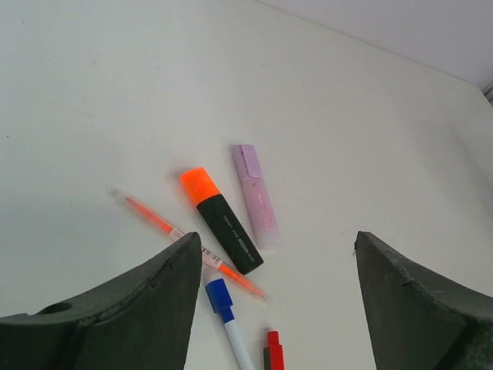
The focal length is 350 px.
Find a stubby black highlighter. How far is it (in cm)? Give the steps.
Pixel: (215, 210)
Edges: (189, 171), (254, 269)
Size in pixels = sqrt((254 - 189)**2 + (269 - 171)**2) = 118 px
Actual size ~ 10.6 cm
Distance from the camera = focal length * actual size / size in pixels = 350 * 10.6 / 118 = 31.4 cm
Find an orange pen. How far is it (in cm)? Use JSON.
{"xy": [241, 284], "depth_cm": 30.0}
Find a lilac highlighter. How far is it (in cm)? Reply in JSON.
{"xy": [263, 221], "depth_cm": 33.3}
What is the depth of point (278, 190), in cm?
37.9
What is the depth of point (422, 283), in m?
0.089
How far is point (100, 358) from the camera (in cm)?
6.5
